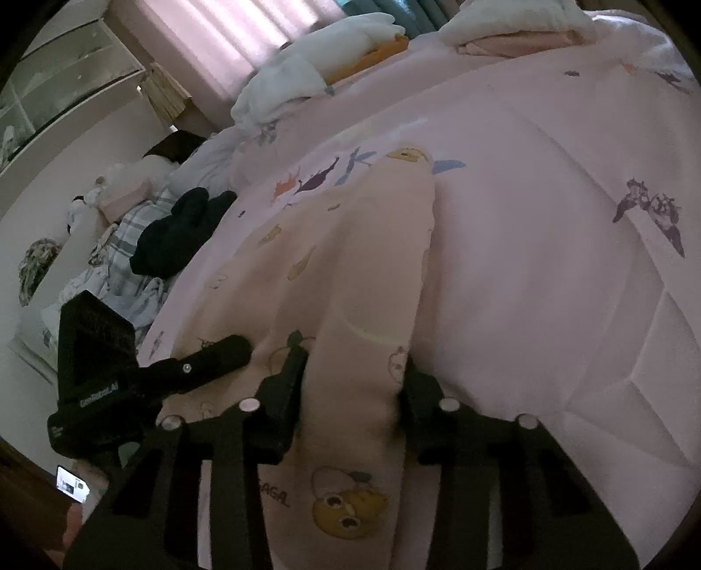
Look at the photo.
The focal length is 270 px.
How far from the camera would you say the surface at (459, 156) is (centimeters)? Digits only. 16.5
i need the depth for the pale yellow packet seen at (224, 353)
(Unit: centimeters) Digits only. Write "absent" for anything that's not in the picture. absent
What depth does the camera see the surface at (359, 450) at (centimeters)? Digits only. 7.4
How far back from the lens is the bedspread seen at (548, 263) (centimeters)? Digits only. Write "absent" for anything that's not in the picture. 8.4
